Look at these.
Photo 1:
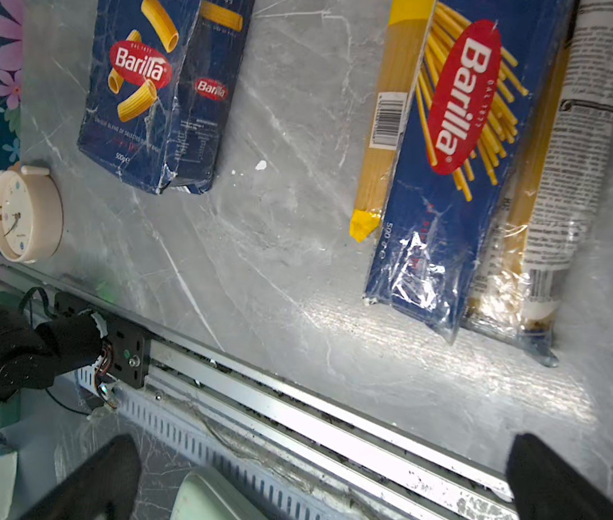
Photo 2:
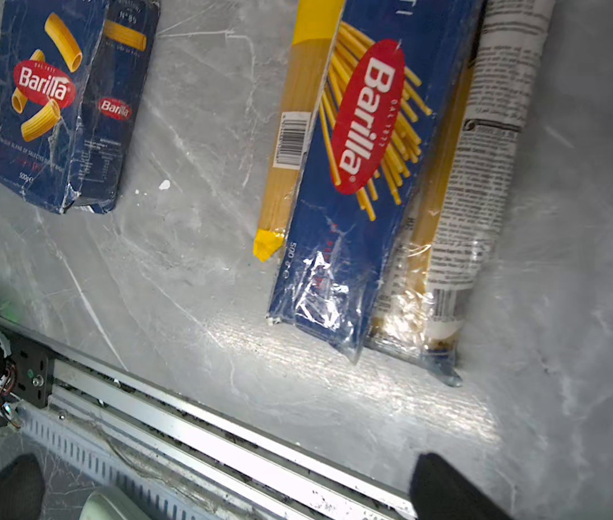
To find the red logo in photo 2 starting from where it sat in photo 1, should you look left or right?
Left
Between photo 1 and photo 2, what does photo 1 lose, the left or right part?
Right
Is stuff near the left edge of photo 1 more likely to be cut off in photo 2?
Yes
